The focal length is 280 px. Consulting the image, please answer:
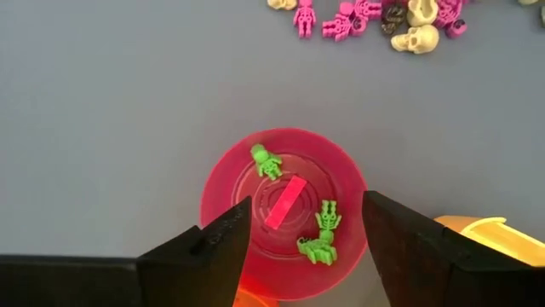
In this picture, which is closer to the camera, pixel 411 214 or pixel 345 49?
pixel 411 214

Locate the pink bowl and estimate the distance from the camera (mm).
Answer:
[285, 212], 229 mm

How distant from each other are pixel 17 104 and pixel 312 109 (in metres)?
0.265

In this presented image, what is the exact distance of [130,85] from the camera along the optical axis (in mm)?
241

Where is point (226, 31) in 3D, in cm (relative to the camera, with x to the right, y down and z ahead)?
(-4.2, -10.8, 23.8)

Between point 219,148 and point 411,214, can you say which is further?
point 219,148

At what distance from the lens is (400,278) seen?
0.258 feet

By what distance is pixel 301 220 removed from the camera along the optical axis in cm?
22.8

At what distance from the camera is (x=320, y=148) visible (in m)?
0.204

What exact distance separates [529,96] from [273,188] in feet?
0.729

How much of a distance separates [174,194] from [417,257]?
20.8cm

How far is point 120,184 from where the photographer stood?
24.1cm

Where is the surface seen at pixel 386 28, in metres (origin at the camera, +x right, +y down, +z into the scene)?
(0.091, -0.104, 0.223)

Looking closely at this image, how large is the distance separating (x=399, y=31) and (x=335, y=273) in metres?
0.200

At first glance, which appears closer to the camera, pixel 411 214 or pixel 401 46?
pixel 411 214

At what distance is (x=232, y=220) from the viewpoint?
0.080 meters

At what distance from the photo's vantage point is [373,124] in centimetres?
23.0

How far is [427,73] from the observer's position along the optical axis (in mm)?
228
